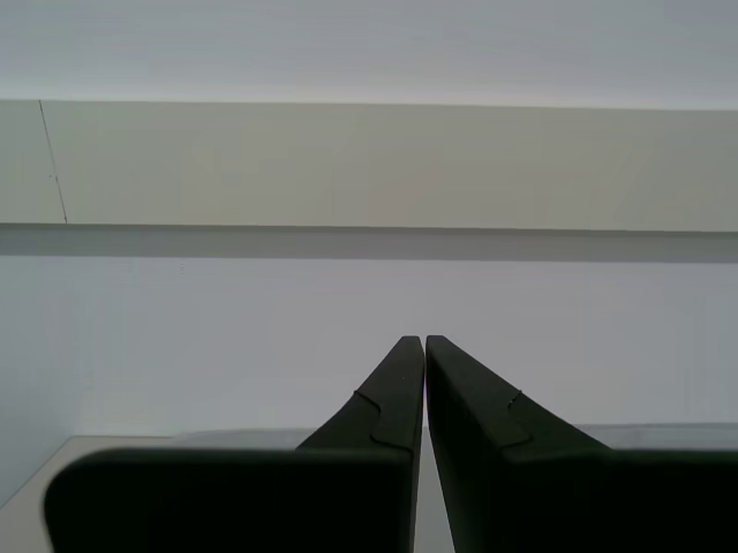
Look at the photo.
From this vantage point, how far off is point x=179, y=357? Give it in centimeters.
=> 51.3
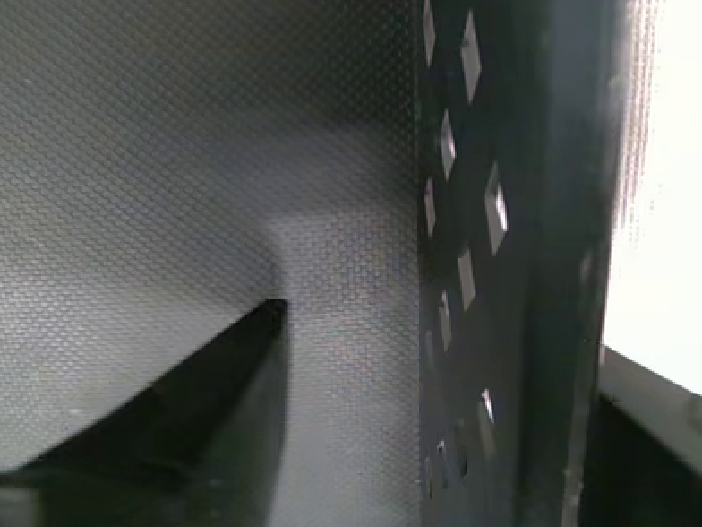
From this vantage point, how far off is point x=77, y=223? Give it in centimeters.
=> 10.9
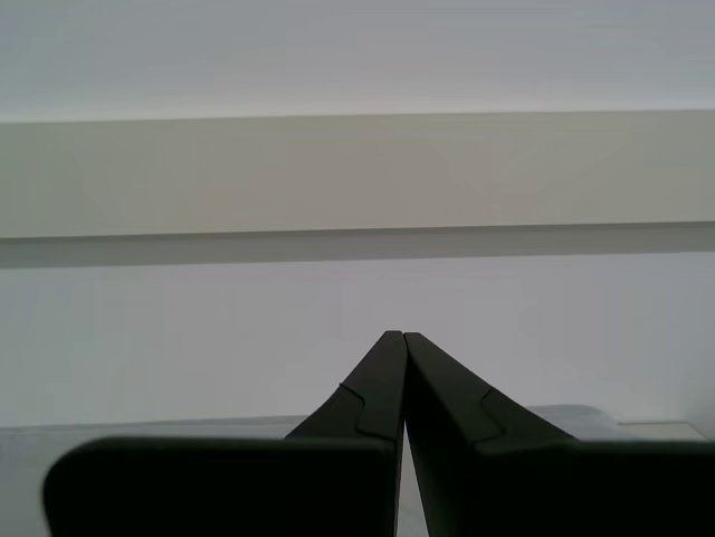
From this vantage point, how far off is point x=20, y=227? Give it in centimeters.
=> 40.9
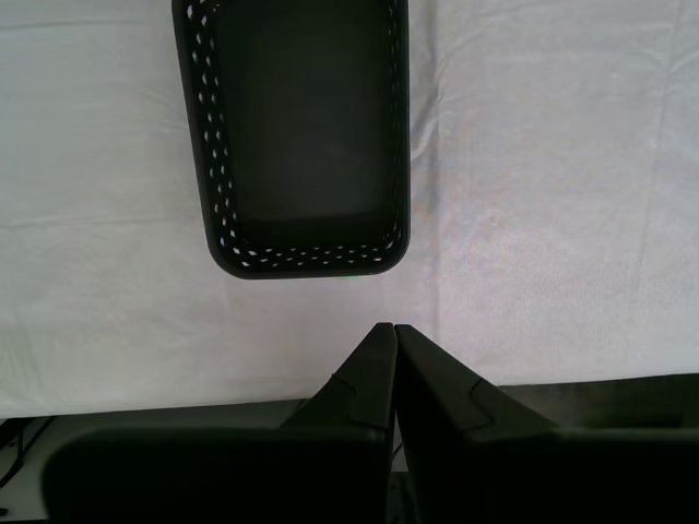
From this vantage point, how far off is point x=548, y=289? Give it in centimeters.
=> 35.7
